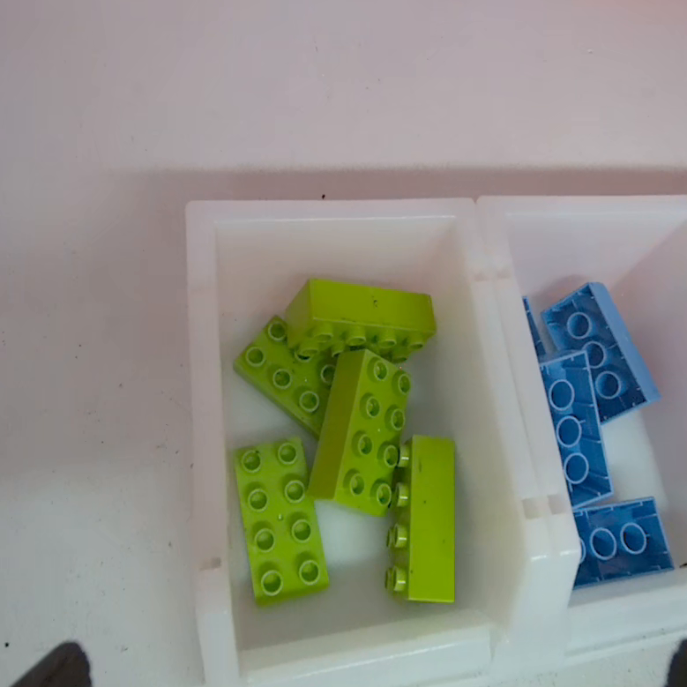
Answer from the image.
One statement says the small blue brick near (x=582, y=321) is right of the image centre; another says it is left. Which should be accepted, the second or the first? Answer in JSON.
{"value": "the first"}
Suppose a bug flipped the camera feed horizontally. Would the small blue brick near (x=582, y=321) then show up to the left or right of the lime green lego near (x=277, y=509)? Answer in JSON.
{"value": "left"}
Which of the small blue brick near (x=582, y=321) or the lime green lego near (x=277, y=509) would a wiper moving upward from the image's bottom border reach sooner? Answer in JSON.
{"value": "the lime green lego"}
